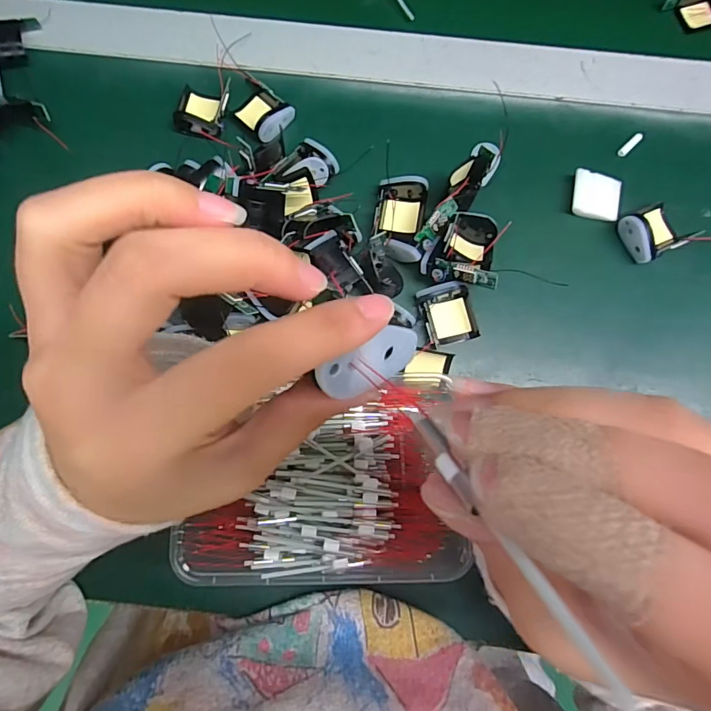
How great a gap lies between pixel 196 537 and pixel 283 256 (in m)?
0.219

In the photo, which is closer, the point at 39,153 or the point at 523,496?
the point at 523,496

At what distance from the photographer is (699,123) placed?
364mm

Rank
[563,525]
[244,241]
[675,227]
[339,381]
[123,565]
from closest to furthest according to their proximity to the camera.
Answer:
[563,525] → [244,241] → [339,381] → [123,565] → [675,227]

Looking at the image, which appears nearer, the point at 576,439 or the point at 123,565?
the point at 576,439

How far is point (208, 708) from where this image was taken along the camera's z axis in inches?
9.25

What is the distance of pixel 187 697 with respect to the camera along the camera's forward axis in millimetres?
242

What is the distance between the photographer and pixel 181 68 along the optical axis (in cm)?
35.4

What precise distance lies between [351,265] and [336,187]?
0.264 ft

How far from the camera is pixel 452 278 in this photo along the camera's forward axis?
31.8 cm

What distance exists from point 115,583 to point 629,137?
1.626ft

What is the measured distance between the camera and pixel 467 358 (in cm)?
34.0

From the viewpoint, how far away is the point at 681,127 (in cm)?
36.4

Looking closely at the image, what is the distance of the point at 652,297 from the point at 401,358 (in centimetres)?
29.5

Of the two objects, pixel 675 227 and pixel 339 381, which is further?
pixel 675 227

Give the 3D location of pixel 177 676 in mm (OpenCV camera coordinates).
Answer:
(-93, 163, 257)

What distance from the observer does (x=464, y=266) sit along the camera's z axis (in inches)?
12.21

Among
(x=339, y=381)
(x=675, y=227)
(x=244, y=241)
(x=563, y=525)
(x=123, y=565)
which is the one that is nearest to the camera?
(x=563, y=525)

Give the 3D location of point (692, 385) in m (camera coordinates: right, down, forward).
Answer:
(0.237, 0.017, 0.345)

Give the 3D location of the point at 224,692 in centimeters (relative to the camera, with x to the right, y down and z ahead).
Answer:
(-6.6, 16.2, 24.6)

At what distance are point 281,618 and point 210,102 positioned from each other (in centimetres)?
37.3

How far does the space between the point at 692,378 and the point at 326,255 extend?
10.81 inches

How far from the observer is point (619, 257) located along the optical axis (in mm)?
356
